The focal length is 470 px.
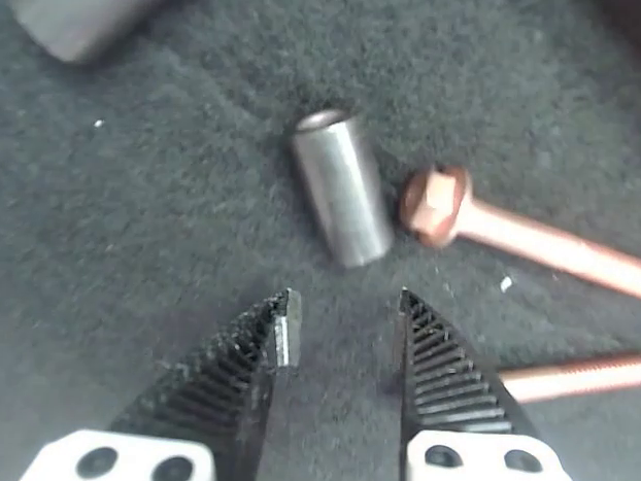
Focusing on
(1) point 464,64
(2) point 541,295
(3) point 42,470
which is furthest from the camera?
(2) point 541,295

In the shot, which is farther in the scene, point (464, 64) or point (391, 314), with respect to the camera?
point (391, 314)

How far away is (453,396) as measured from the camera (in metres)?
0.09

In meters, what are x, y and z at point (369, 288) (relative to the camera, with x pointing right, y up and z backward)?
(0.016, -0.016, -0.152)

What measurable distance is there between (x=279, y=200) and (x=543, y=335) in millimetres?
97

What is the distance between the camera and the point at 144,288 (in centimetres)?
15.6

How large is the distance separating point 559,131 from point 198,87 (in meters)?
0.10

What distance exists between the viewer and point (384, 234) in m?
0.13

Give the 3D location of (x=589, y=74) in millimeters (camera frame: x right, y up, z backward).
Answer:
(68, 42, -118)

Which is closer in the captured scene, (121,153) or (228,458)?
(228,458)

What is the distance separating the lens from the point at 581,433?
178mm

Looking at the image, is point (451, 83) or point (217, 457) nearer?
point (217, 457)

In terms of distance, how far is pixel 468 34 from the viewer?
115mm

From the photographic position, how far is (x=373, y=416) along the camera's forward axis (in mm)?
178

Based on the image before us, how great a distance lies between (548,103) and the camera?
12.2 cm

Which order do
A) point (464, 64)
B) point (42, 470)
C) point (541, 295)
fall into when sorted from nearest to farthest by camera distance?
point (42, 470) < point (464, 64) < point (541, 295)

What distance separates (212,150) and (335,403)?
0.10 metres

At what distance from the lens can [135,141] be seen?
0.13 metres

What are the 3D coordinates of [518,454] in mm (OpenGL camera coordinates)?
(32, -34, -77)

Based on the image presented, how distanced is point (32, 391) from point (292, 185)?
0.13m

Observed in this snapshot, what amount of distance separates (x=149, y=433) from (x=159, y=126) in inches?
3.24

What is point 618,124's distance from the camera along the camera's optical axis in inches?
4.87

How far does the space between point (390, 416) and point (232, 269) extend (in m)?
0.08
